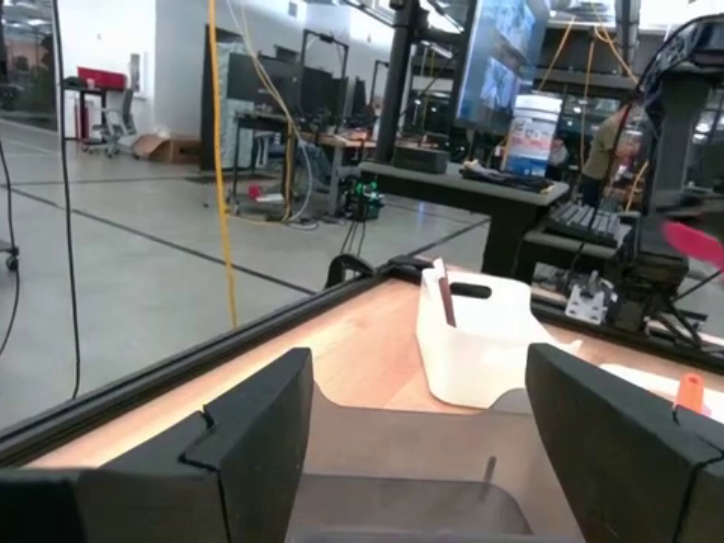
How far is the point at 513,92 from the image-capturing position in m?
1.351

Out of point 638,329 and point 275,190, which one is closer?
point 638,329

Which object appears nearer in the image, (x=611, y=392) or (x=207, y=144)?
(x=611, y=392)

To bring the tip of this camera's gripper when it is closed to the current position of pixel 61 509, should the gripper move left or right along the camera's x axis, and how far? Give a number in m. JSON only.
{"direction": "left", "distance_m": 0.034}

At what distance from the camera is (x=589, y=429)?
0.257 feet

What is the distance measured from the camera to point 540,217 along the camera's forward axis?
109.8 cm

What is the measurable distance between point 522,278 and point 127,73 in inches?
237.74

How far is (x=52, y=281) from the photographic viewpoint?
2.626m

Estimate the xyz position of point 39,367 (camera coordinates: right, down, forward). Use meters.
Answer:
(-1.224, 0.365, 1.857)

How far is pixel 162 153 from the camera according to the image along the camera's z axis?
6.036 m

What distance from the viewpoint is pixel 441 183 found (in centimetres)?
114.3

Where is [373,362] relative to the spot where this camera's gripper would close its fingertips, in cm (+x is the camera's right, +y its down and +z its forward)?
(0.0, 7.9, 42.2)

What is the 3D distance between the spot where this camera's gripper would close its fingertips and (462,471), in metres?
0.292

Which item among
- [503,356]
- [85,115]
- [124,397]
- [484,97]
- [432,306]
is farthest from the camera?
[85,115]

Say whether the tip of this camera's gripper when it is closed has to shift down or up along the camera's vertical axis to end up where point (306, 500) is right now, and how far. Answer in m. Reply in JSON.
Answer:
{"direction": "down", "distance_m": 0.135}

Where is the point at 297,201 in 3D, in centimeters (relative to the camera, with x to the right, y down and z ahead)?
(-66.0, -72.3, 507.7)

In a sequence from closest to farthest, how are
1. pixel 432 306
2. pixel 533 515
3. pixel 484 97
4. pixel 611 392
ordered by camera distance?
1. pixel 611 392
2. pixel 533 515
3. pixel 432 306
4. pixel 484 97

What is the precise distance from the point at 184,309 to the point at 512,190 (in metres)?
1.972

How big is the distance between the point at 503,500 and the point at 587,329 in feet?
1.399

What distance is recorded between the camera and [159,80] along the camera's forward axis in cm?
578.4

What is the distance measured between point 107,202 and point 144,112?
2.029m

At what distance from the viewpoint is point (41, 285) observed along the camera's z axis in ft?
8.349

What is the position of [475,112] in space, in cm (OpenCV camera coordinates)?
(26.1, -36.4, 111.4)

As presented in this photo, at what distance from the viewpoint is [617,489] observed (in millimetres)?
71

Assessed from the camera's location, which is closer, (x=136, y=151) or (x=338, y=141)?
(x=338, y=141)

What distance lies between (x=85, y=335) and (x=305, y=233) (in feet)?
8.049

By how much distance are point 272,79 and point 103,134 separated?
260.4cm
